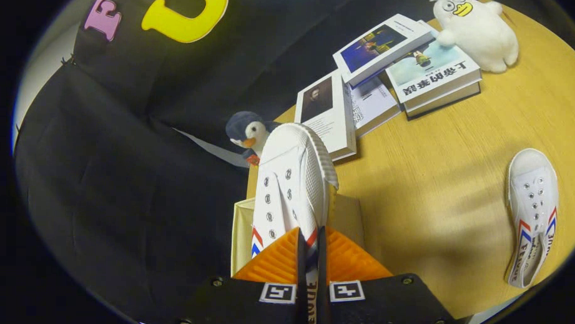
What is the depth separation between the wooden table at <443, 178> and the pale storage box at <241, 234>, the farther of the two in metres? Round it. Leave out the unit.
0.12

What distance is point <415, 187> from the camera at in metres? Round it. Leave out the unit.
0.30

Which is the more faraway one, point <348, 251> or point <312, 12>?
point <312, 12>

Assess if point <376, 118> is at a larger distance from the camera than point <424, 148>. Return a boolean.
true

Between point <311, 60> and point <349, 10>, which is at greater depth?
point <311, 60>

